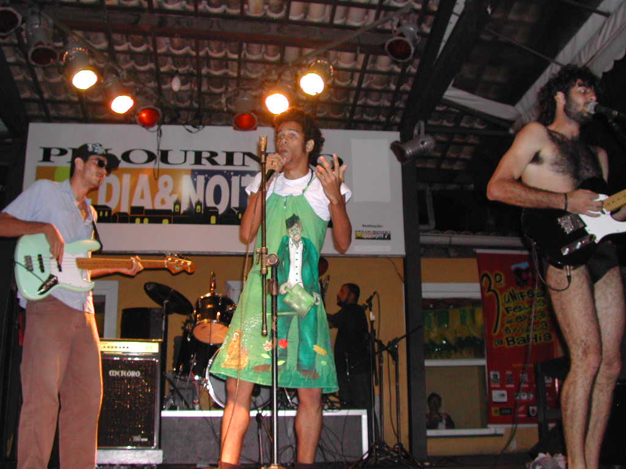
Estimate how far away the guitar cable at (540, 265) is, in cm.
274.9
